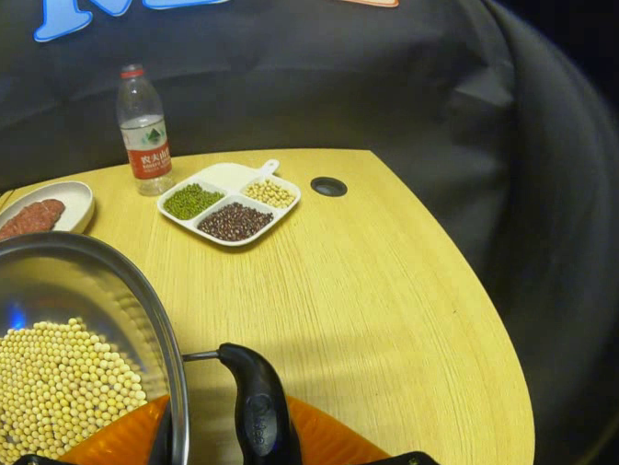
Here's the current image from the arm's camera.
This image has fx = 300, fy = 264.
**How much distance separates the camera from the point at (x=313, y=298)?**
Around 11 inches

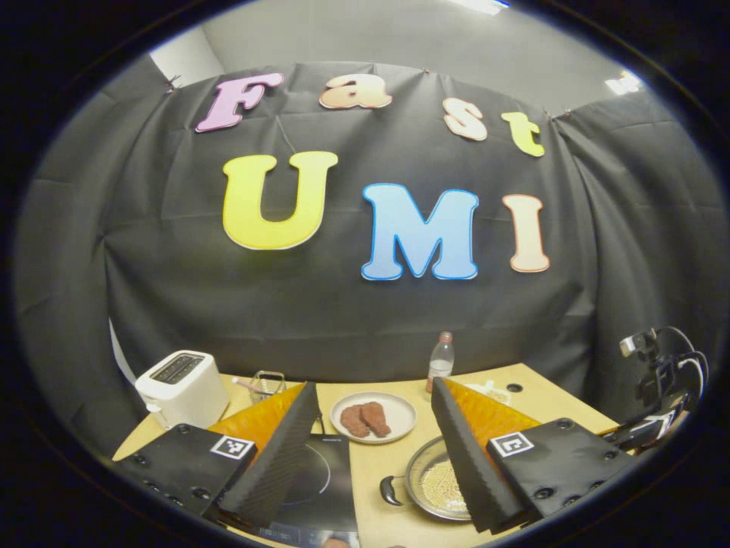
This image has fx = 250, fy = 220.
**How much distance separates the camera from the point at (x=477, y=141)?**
Around 27 inches

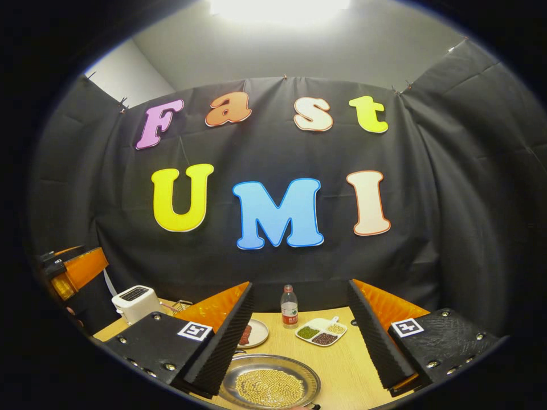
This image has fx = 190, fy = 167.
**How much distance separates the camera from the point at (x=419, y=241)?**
Around 25 inches

